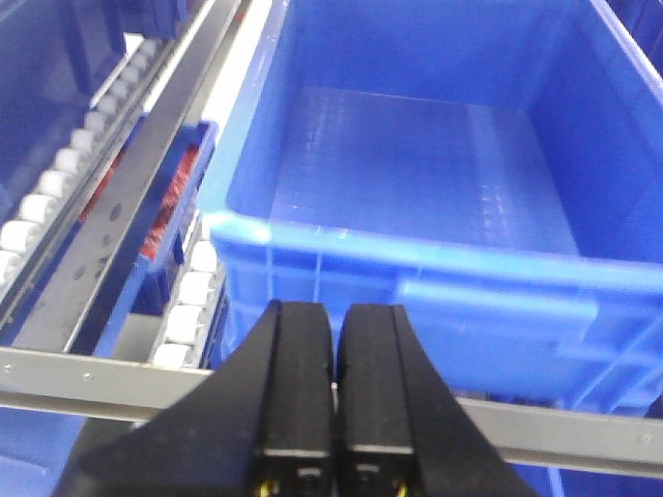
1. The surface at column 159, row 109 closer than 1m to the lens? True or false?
True
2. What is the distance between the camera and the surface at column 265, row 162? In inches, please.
16.0in
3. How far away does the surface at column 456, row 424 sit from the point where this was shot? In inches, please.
3.2in
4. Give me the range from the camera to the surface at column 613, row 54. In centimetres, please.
44.2cm
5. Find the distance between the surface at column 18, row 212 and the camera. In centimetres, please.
48.6cm
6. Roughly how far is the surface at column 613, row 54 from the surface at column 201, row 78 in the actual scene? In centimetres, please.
42.4cm
